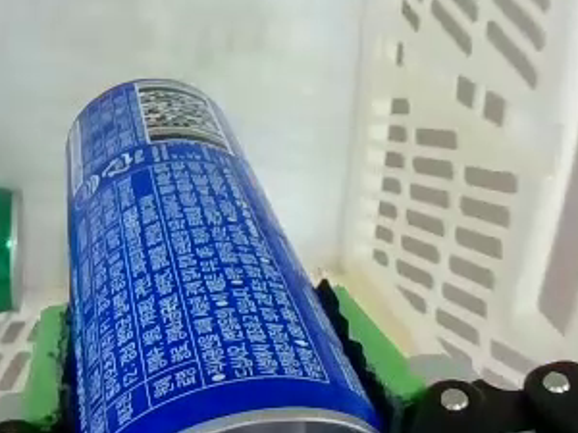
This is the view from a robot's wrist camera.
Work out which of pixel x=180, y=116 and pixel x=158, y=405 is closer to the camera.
Pixel x=158, y=405 is the nearer one.
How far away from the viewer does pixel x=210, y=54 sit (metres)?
It's about 0.285 m away.
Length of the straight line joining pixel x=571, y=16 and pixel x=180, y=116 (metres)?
Around 0.111 m, point to point.
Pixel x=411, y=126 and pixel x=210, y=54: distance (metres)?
It comes to 0.088 m.
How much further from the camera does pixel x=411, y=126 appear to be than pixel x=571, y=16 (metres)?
Pixel x=411, y=126 is 0.097 m farther back.
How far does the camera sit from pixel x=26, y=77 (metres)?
Close to 0.265 m.
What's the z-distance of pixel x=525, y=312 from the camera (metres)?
About 0.212 m from the camera.
